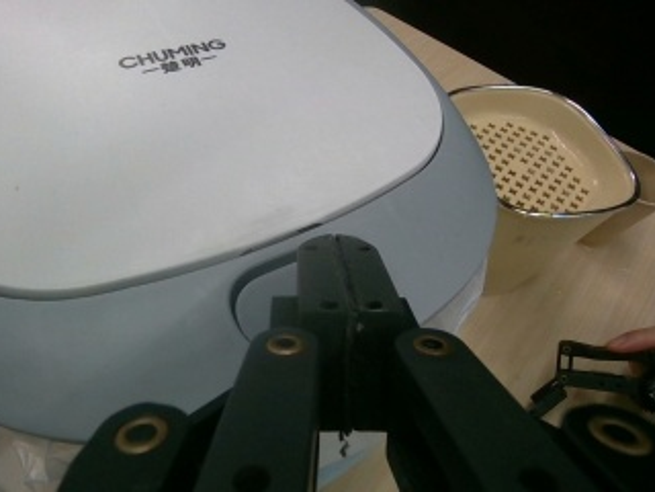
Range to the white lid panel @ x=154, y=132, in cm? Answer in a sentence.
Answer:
In camera coordinates, the white lid panel @ x=154, y=132 has a depth of 12.6 cm.
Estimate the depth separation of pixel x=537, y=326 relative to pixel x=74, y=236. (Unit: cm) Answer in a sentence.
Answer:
Along the optical axis, pixel x=537, y=326 lies beyond pixel x=74, y=236 by 31.5 cm.
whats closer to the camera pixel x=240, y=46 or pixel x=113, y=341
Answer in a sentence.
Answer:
Comparing pixel x=240, y=46 with pixel x=113, y=341, the nearer to the camera is pixel x=113, y=341.
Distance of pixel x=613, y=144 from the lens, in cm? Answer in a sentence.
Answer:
The distance from the camera to pixel x=613, y=144 is 37.8 cm.
